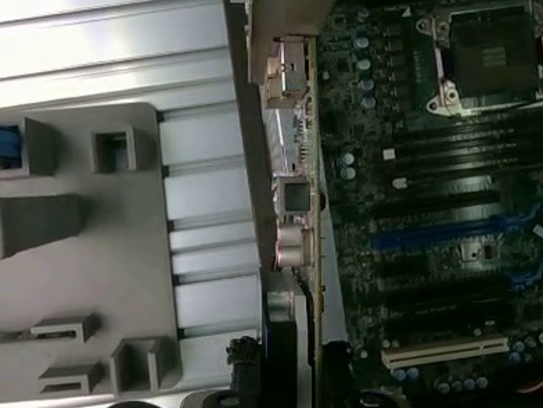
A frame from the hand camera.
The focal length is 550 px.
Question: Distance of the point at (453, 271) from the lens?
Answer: 38.6 cm

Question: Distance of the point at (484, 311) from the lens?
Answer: 38.6 cm

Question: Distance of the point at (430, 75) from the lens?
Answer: 37.7 cm

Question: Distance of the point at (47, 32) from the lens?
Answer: 38.7 cm

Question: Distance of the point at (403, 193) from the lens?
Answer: 38.0 cm

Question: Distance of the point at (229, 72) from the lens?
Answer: 39.0 cm

